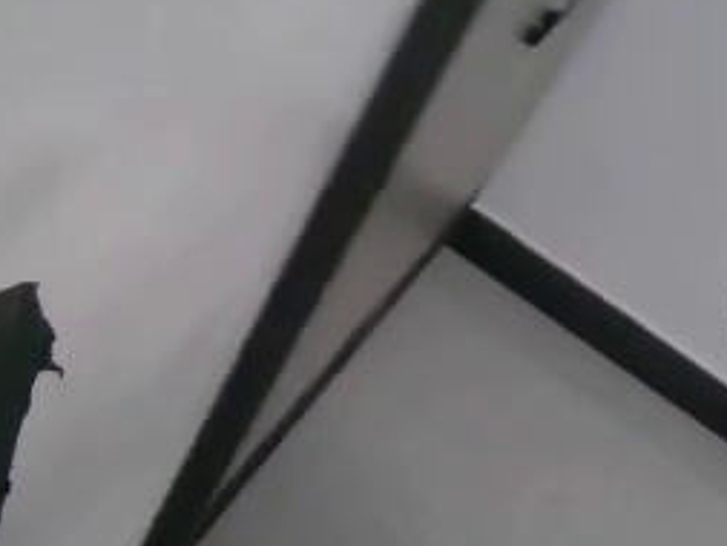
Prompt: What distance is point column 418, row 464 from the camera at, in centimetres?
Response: roughly 119.1 cm

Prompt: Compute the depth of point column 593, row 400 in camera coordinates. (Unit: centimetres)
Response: roughly 145.6 cm

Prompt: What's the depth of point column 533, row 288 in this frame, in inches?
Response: roughly 59.6 in

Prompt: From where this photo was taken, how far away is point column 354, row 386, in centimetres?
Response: roughly 123.2 cm

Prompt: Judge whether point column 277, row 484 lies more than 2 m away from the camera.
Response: no

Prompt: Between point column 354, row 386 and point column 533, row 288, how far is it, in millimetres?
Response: roughly 417 mm

